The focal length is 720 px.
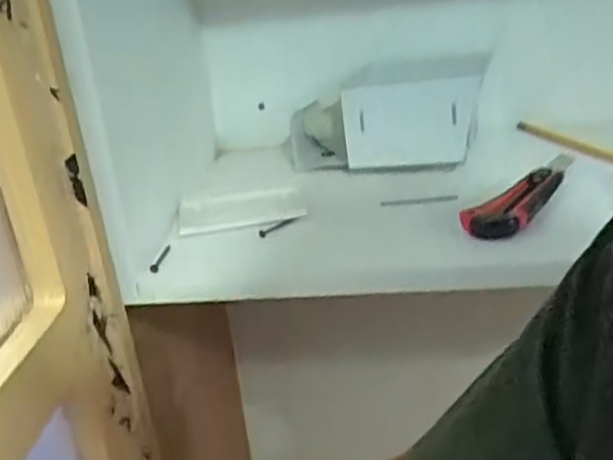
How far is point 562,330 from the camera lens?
0.32 meters

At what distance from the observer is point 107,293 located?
0.53 meters

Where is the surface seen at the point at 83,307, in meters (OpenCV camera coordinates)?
(-0.151, 0.052, 0.484)

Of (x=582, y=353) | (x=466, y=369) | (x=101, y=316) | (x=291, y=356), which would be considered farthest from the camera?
(x=466, y=369)

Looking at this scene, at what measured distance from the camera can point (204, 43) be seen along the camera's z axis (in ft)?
2.20

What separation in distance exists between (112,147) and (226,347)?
320 millimetres

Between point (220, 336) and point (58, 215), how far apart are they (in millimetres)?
509

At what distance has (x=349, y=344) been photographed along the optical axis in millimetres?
1067

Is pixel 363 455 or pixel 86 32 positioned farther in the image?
pixel 363 455

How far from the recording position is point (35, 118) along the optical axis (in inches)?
20.33

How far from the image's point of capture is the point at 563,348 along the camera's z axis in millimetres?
312

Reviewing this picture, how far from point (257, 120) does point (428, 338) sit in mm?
475

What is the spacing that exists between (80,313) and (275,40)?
0.39 m

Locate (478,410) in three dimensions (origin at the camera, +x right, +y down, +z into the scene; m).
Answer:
(0.088, 0.093, 0.377)

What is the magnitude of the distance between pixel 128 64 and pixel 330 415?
67.3 cm

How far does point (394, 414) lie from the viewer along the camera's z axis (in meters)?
1.15

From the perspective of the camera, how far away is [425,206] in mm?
618

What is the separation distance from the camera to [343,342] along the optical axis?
106.2 cm

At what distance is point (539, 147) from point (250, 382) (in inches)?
20.07

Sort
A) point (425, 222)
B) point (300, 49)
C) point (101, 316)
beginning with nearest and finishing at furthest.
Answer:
point (101, 316), point (425, 222), point (300, 49)

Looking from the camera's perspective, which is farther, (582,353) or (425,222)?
(425,222)

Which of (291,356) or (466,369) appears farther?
(466,369)

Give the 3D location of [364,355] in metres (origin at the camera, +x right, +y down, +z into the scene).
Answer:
(0.087, 0.188, 1.091)
